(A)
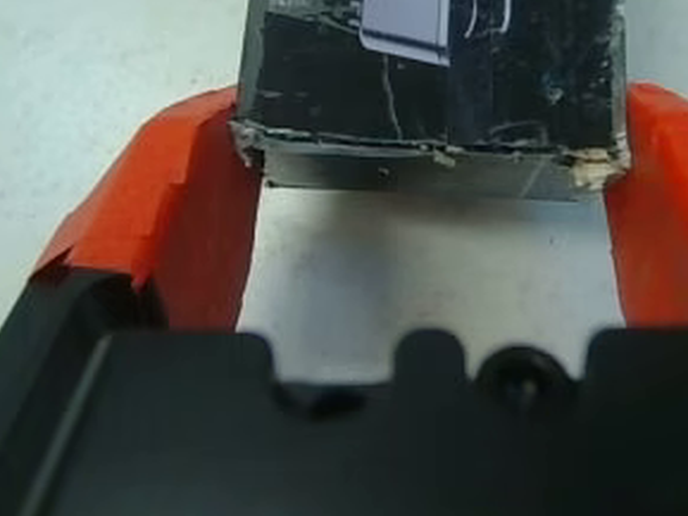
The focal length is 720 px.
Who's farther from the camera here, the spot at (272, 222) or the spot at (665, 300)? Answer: The spot at (272, 222)
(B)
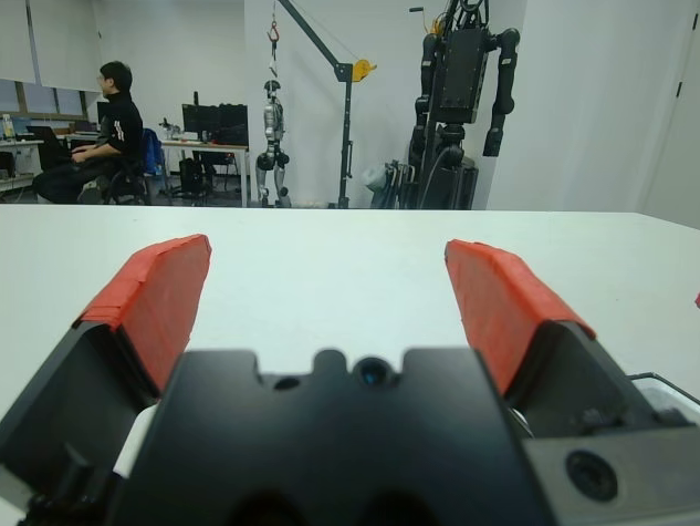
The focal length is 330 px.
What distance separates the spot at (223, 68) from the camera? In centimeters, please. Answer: 318.2 centimetres
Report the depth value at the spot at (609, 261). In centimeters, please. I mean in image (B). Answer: 49.4 centimetres
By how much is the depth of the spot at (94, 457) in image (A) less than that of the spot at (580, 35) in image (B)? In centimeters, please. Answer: 203.9 centimetres
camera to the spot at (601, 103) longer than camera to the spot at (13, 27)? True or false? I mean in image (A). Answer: False
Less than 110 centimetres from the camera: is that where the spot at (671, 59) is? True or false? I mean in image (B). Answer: False
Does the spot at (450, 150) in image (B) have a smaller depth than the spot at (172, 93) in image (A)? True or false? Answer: False
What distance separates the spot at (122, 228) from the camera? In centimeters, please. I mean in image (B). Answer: 48.4 centimetres
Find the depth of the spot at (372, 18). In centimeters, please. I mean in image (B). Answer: 238.0 centimetres
